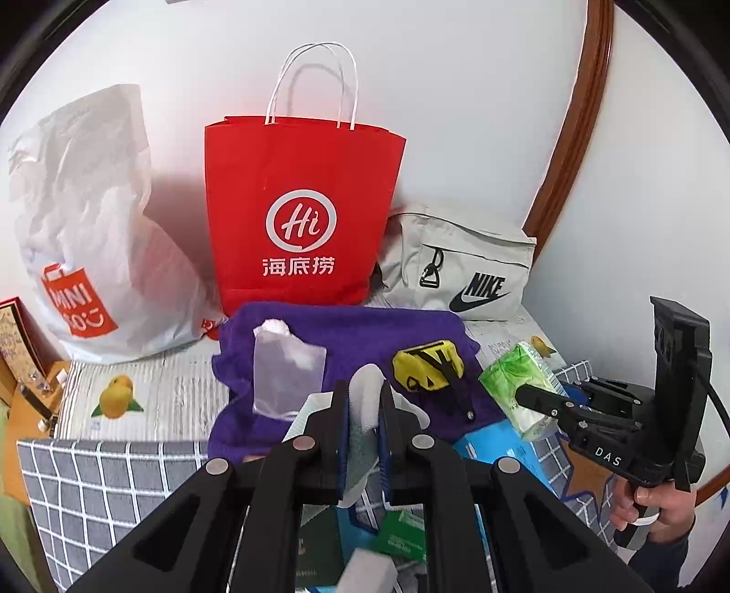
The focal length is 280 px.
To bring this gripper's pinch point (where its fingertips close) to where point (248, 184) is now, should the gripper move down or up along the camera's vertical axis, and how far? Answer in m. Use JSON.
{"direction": "up", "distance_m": 0.179}

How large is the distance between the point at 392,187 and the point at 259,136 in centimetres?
17.0

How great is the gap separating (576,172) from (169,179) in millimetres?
848

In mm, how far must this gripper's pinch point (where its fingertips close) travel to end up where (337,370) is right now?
221

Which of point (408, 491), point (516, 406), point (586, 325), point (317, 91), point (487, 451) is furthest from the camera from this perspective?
point (586, 325)

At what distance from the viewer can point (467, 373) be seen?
0.387m

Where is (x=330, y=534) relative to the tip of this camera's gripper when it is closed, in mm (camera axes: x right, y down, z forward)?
(-24, 139, 43)

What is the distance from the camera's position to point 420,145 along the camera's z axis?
1.351 feet

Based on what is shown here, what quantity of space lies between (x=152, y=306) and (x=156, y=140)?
24.6cm

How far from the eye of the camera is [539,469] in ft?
0.790

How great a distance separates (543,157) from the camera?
493 mm

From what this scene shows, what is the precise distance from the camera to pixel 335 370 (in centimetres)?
34.4

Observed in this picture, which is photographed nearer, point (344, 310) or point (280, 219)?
point (280, 219)

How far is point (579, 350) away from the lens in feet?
1.857

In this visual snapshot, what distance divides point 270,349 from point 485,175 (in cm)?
52.8

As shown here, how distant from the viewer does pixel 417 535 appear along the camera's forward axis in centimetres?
22.4

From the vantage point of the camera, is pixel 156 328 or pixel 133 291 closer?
pixel 133 291

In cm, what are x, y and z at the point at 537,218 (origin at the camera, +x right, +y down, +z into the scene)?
(46.2, -25.8, 59.2)

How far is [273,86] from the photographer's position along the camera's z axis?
0.274 m

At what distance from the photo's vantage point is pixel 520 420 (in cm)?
18.9

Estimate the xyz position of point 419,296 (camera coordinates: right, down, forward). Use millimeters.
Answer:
(94, -33, 437)

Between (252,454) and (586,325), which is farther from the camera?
(586,325)

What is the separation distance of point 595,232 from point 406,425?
717 mm

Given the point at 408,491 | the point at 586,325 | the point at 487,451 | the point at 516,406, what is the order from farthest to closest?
the point at 586,325
the point at 487,451
the point at 516,406
the point at 408,491

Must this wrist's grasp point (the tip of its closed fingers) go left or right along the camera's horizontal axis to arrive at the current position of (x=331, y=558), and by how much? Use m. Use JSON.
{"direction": "left", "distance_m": 0.022}

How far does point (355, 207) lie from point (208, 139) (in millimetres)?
191

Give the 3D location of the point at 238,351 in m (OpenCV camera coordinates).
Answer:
(-0.140, 0.039, 0.299)
